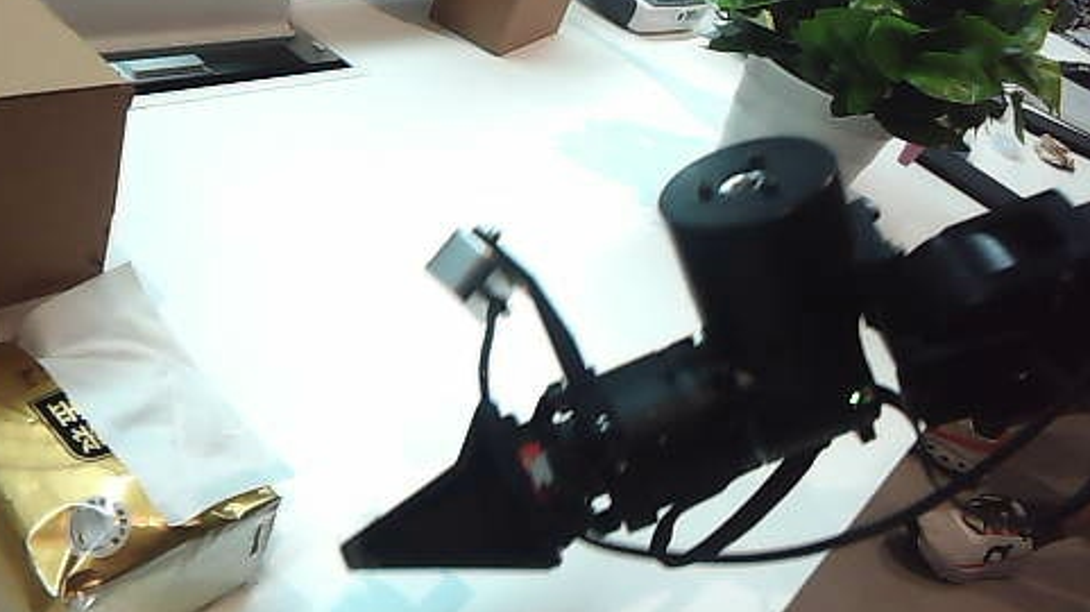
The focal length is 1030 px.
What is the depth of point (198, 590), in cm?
42.4
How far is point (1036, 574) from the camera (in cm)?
205.3
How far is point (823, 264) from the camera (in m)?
0.344
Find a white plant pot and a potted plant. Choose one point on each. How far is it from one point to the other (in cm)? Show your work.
White plant pot: pixel (773, 105), depth ~ 92.5 cm
Potted plant: pixel (916, 41), depth ~ 83.4 cm
Gap across the image ~ 9.4 cm
Depth gap = 92.5 - 83.4 = 9.1 cm
Total distance = sqrt(gap across the image**2 + depth gap**2) = sqrt(9.4**2 + 9.1**2) = 13.1 cm
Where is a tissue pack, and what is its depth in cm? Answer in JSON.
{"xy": [60, 540], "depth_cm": 37.6}
